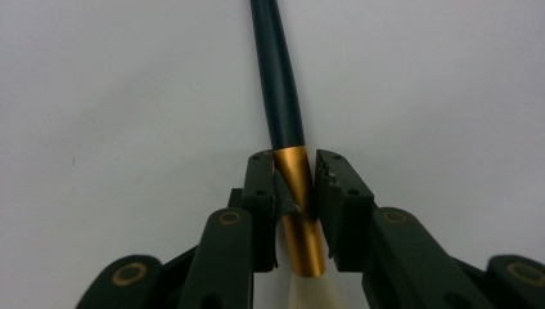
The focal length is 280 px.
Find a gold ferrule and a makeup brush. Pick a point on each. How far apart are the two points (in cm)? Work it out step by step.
Gold ferrule: at (301, 224), depth ≈ 9.3 cm
Makeup brush: at (315, 294), depth ≈ 9.1 cm
Difference in the image plane ≈ 2.3 cm
Depth difference = 9.3 − 9.1 = 0.2 cm
Distance = √(difference in the image plane² + depth difference²) = √(2.3² + 0.2²) = 2.3 cm
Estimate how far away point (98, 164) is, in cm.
11.9
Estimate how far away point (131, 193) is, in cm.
11.9
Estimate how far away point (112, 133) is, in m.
0.12
